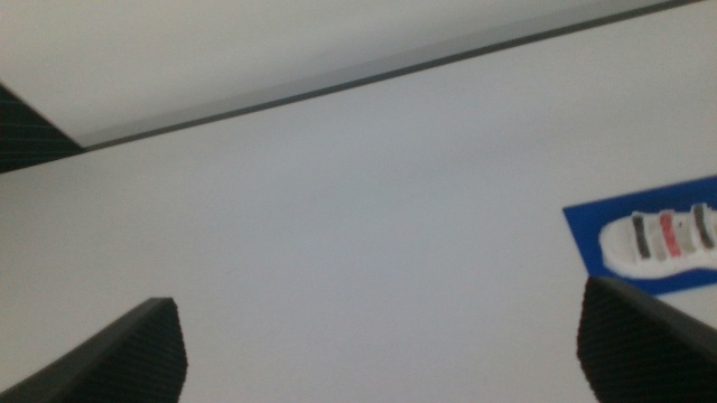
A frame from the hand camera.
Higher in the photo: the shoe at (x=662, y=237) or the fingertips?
The shoe at (x=662, y=237)

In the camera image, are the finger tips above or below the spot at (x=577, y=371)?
Above

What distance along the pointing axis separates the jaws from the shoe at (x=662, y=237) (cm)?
Roughly 30.9 cm

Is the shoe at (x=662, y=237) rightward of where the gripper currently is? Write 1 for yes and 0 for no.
1

